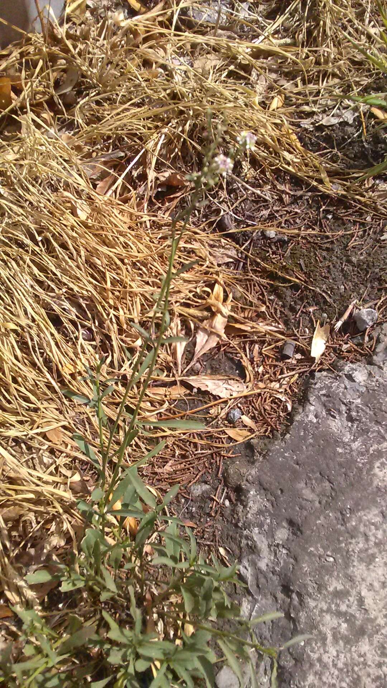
The dead leaf fragment near <218, 385> lies at roughly 605 mm from the camera.
Between the narrow green leaf near <142, 489> and the surface at <104, 86>, the one more in the foreground is the narrow green leaf near <142, 489>.
The estimated depth of the surface at <230, 354> from the camera is 626 mm.
The surface at <309, 380> is at a depth of 598 mm.
The vector from the dead leaf fragment near <218, 385> to the narrow green leaf near <142, 489> has a length of 195 mm.
Seen from the camera, the surface at <160, 168> lies at a depth of 697 mm.
